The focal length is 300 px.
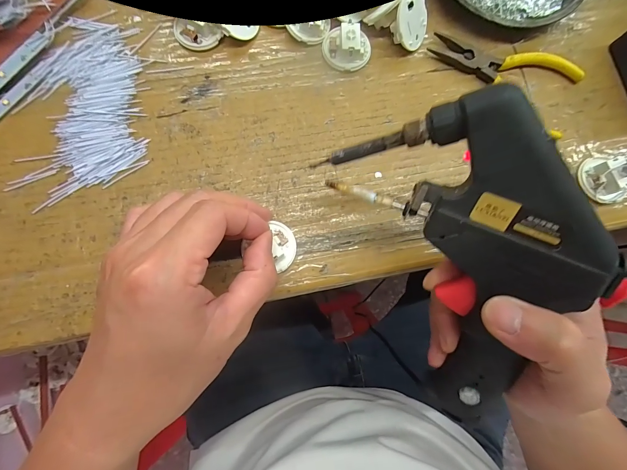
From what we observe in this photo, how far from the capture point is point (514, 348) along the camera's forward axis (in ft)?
0.470

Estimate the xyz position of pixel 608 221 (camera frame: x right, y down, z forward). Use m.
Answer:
(0.237, -0.011, 0.240)

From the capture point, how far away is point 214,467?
30.6 centimetres

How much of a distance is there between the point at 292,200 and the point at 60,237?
6.49 inches

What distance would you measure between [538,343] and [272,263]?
0.141 meters

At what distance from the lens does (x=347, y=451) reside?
0.807ft

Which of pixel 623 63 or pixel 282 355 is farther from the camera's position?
pixel 282 355

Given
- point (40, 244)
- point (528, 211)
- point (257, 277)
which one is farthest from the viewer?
point (40, 244)

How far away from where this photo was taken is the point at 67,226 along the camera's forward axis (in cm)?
21.2

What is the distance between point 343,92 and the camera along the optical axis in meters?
0.240

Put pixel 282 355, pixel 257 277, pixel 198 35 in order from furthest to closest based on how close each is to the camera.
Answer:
pixel 282 355 > pixel 198 35 > pixel 257 277

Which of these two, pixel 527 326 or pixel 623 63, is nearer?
pixel 527 326

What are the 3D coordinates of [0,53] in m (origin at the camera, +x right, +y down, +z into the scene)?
(-0.223, -0.129, 0.212)

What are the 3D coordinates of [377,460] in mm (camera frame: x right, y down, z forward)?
(51, 180, 238)

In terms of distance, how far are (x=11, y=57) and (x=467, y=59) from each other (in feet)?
1.124

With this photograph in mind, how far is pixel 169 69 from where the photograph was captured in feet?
0.762

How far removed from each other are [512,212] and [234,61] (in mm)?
224

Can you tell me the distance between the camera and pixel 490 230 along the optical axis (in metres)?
0.144

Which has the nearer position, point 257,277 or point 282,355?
point 257,277

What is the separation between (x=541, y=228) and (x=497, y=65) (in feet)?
0.584

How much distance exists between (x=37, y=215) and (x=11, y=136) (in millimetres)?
65

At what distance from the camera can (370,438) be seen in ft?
0.832

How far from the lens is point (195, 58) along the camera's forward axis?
23.6 centimetres
